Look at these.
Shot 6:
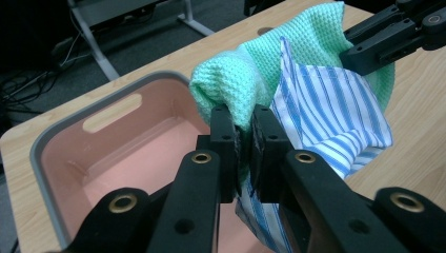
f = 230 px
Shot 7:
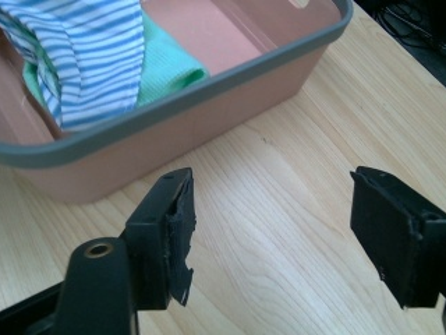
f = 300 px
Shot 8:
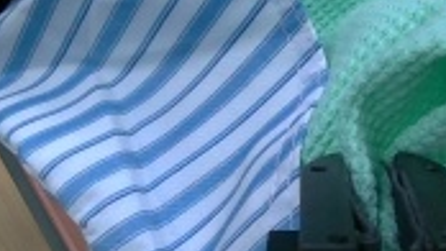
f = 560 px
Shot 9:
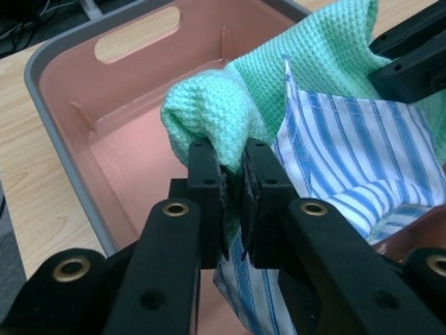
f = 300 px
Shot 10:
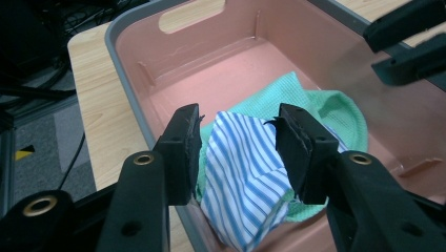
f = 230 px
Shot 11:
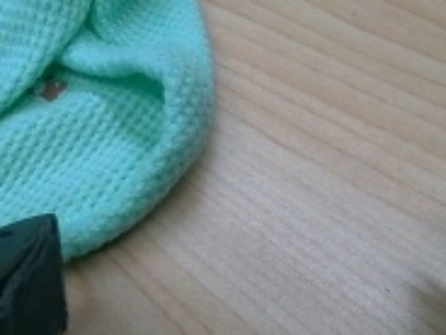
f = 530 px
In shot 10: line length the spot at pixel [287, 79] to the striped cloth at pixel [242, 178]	109 mm
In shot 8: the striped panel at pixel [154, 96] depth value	126 mm
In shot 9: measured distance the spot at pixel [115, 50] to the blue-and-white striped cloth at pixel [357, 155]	304 mm
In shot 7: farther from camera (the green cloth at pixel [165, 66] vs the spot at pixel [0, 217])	The green cloth at pixel [165, 66]
